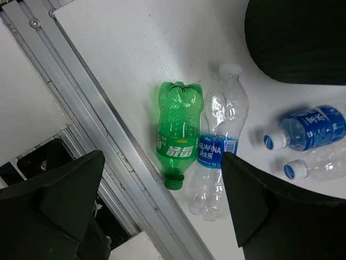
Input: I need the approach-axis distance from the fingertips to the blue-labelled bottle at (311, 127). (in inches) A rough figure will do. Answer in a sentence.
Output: The along-axis distance from the fingertips to the blue-labelled bottle at (311, 127) works out to 5 in.
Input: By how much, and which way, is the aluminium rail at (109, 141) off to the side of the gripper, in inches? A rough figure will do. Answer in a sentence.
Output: Laterally, the aluminium rail at (109, 141) lies away from the gripper tips by 4 in left.
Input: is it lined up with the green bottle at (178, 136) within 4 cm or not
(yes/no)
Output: no
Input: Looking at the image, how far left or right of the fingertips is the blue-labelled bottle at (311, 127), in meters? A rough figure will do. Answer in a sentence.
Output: The lateral offset of the blue-labelled bottle at (311, 127) from the gripper fingertips is 0.22 m right.
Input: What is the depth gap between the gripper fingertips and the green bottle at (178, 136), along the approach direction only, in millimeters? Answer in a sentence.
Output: To be level with the green bottle at (178, 136), the gripper must still advance 92 mm.
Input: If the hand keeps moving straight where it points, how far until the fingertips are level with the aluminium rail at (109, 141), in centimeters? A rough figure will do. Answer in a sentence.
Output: The aluminium rail at (109, 141) lies ahead of the gripper tips, along the gripper axis, by 12 cm.
